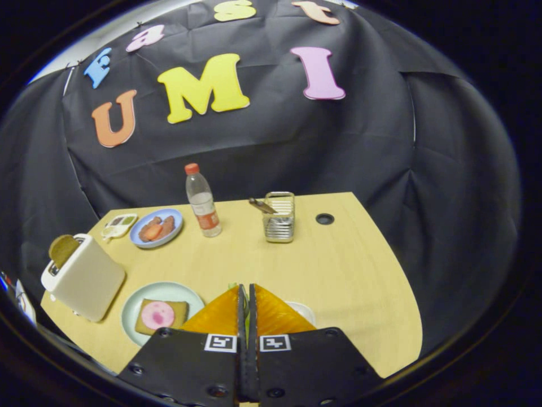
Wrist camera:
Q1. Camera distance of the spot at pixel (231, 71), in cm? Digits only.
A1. 51.2

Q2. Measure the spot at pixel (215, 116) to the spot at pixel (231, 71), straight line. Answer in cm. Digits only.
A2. 23.7

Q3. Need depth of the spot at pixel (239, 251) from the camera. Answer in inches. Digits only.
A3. 17.5

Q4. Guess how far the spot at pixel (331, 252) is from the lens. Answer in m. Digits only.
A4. 0.407

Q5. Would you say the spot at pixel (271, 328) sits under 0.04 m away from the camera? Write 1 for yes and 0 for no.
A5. 0

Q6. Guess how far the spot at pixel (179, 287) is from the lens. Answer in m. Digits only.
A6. 0.314

